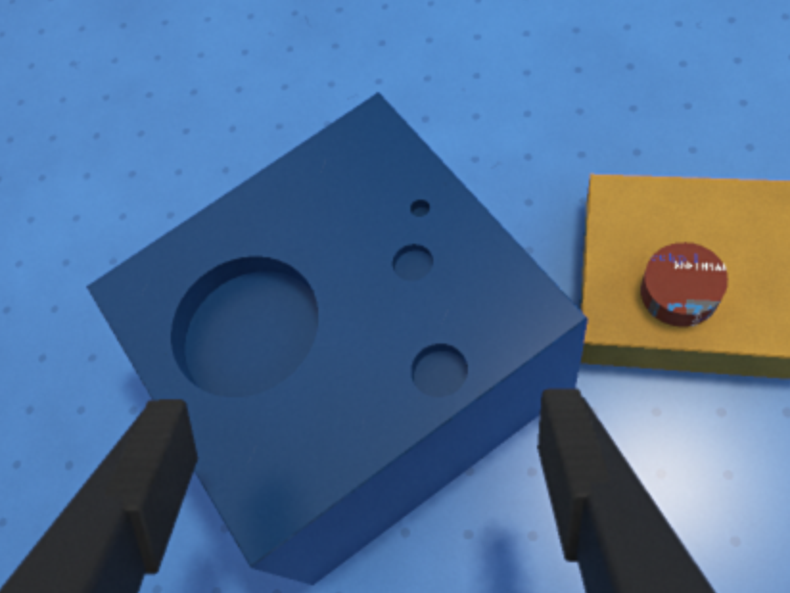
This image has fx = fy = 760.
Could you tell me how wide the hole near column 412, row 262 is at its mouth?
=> ~1 cm
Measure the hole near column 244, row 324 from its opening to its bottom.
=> ~1 cm
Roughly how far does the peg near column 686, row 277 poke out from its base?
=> ~1 cm
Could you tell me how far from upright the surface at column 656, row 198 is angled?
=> ~90°
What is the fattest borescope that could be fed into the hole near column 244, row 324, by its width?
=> ~4 cm
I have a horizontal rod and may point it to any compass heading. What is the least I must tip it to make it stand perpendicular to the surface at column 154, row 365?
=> ~90°
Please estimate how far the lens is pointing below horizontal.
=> ~63°
